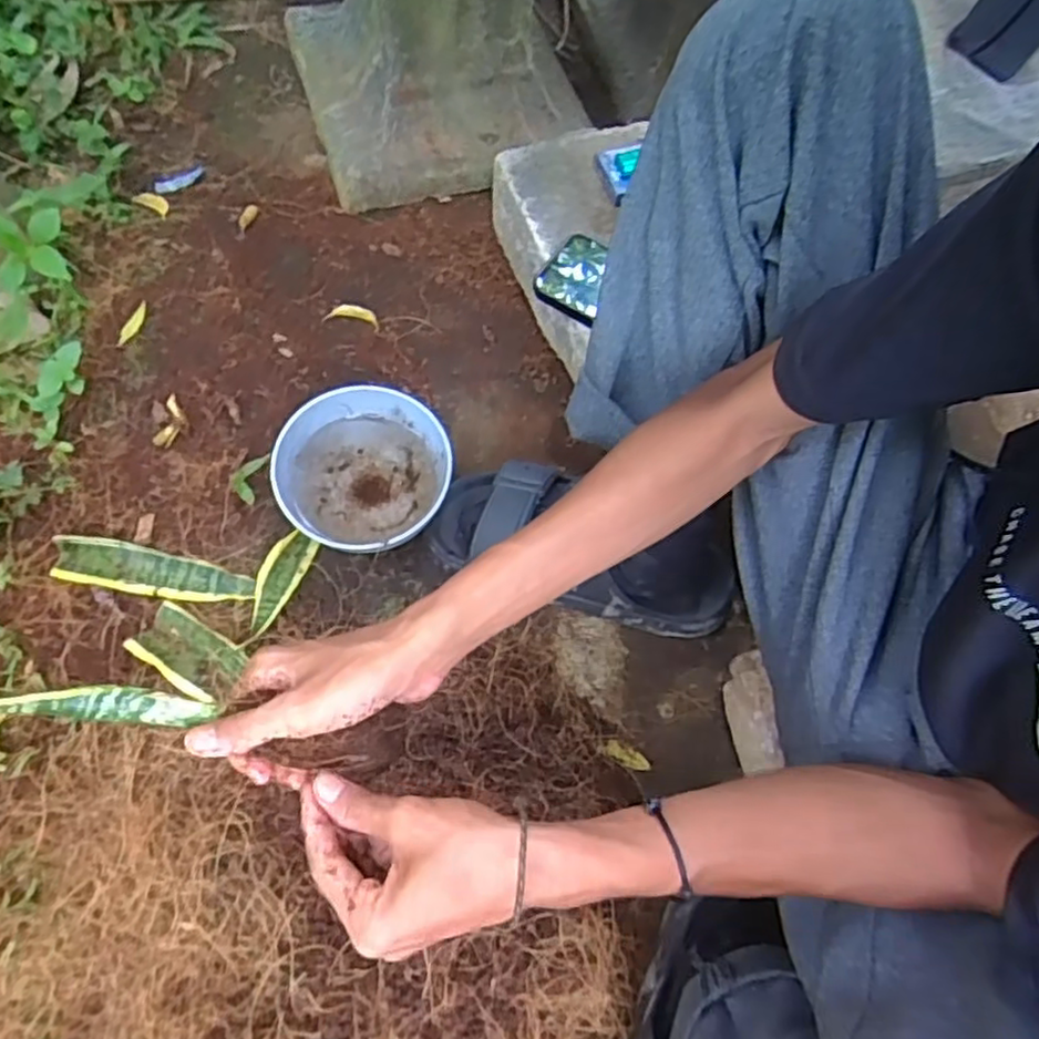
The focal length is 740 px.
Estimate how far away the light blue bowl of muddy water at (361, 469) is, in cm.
64.8
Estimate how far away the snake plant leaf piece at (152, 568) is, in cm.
62.9
